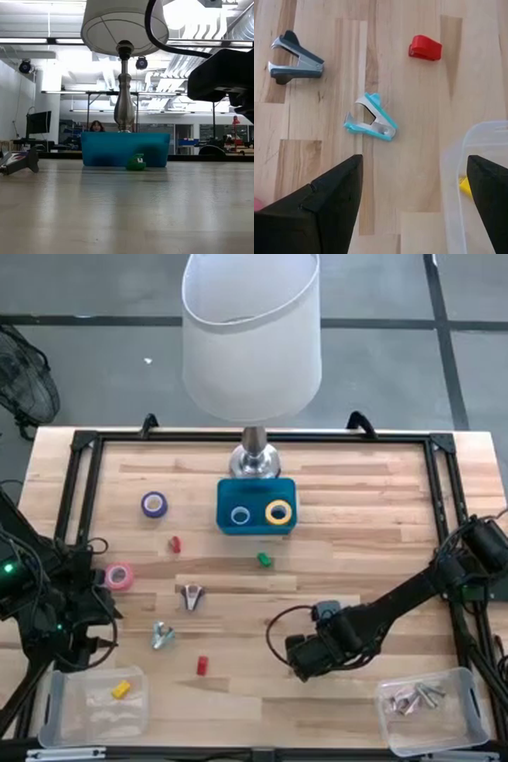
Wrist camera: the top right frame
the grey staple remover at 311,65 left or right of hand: left
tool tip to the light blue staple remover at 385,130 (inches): 5.6
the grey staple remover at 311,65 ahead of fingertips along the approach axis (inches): 6.5
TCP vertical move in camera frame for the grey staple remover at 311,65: up
